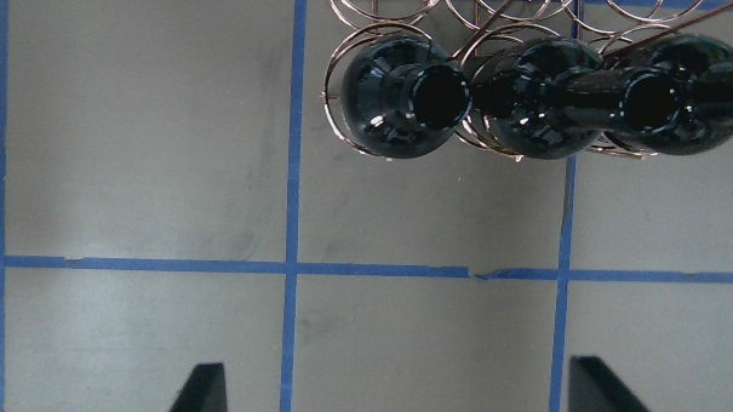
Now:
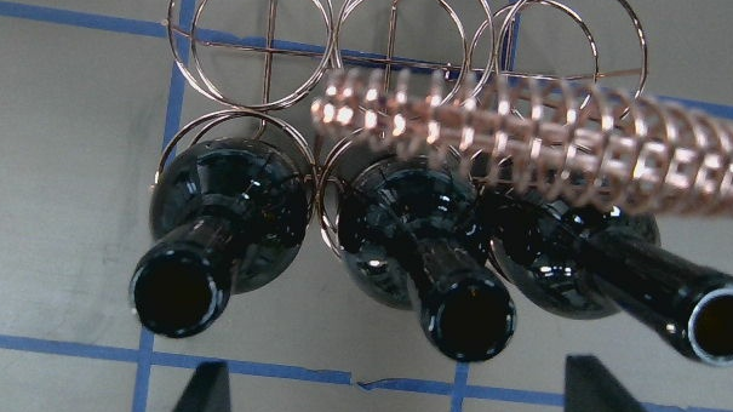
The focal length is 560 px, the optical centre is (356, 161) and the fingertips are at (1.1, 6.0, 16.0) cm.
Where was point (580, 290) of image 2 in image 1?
[693, 124]
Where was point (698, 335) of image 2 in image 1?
out of view
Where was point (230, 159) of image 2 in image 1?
[397, 47]
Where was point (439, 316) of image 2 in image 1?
[629, 98]
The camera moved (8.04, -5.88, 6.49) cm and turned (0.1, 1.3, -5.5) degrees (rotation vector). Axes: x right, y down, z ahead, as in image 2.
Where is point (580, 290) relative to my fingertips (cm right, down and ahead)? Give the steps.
Match in image 1: (693, 124)
Lens distortion: small
Corrected for the turn = (693, 124) rotated by (-0.1, -1.3, 5.5) degrees = (678, 157)
Disparity in y = 157 - 290 = -133 px
Pixels from centre = 157 - 161 = -4 px
Depth = (focal length * move down - pixels from centre * move ahead) / disparity = (560 * (-5.88) - (-4) * 6.49) / (-133) = (-3292.8 - (-25.96)) / (-133) = -3266.84 / (-133) = 24.6 cm
Right of the camera = (x - centre x) * depth / focal length = (580 - 356) * 24.6 / 560 = 9.8 cm
Down from the camera = (y - centre y) * depth / focal length = (290 - 161) * 24.6 / 560 = 5.7 cm
From the fingertips = (right, down, depth) - fingertips = (9.8, 5.7, 24.6) - (1.1, 6.0, 16.0) = (8.7, -0.3, 8.6) cm
Between the fingers? no
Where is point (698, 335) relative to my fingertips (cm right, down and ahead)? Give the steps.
Match in image 1: out of view, so can't triangulate
Depth ~ 16.9 cm
Right of the camera = (x - centre x) * depth / focal length = (698 - 356) * 16.9 / 560 = 10.3 cm
Down from the camera = (y - centre y) * depth / focal length = (335 - 161) * 16.9 / 560 = 5.3 cm
From the fingertips = (right, down, depth) - fingertips = (10.3, 5.3, 16.9) - (1.1, 6.0, 16.0) = (9.2, -0.7, 0.9) cm
Between the fingers? no
